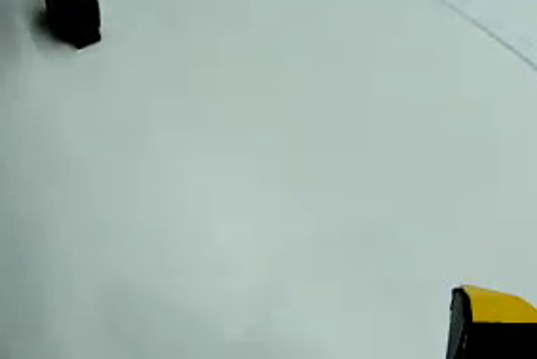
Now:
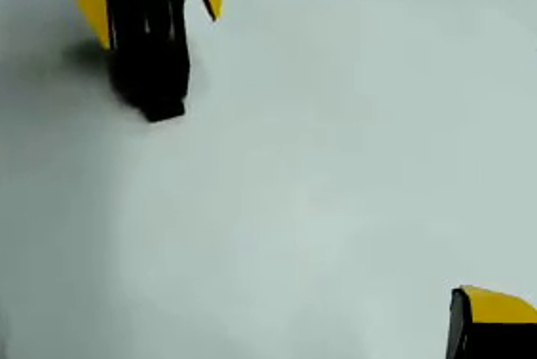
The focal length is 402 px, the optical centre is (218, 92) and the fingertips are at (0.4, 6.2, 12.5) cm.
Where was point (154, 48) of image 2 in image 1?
[74, 2]
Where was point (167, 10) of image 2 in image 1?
out of view
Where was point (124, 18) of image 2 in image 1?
out of view
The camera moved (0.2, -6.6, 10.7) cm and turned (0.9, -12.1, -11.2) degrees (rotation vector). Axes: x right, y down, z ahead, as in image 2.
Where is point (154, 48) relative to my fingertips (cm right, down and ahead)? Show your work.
Same point in image 1: (74, 2)
Lens distortion: too large to triangulate
Estimated depth ~ 24.0 cm
Right of the camera = (x - centre x) * depth / focal length = (154 - 218) * 24.0 / 402 = -3.8 cm
Down from the camera = (y - centre y) * depth / focal length = (48 - 92) * 24.0 / 402 = -2.6 cm
From the fingertips = (right, down, depth) - fingertips = (-3.8, -2.6, 24.0) - (0.4, 6.2, 12.5) = (-4.2, -8.8, 11.5) cm
Would the fingertips close on that exact spot? no
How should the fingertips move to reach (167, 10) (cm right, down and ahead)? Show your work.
Same point in image 1: out of view, so can't triangulate
Estimated depth ~ 23.6 cm
Right of the camera = (x - centre x) * depth / focal length = (167 - 218) * 23.6 / 402 = -3.0 cm
Down from the camera = (y - centre y) * depth / focal length = (10 - 92) * 23.6 / 402 = -4.8 cm
From the fingertips = (right, down, depth) - fingertips = (-3.0, -4.8, 23.6) - (0.4, 6.2, 12.5) = (-3.4, -11.0, 11.1) cm
Would the fingertips close on that exact spot? no
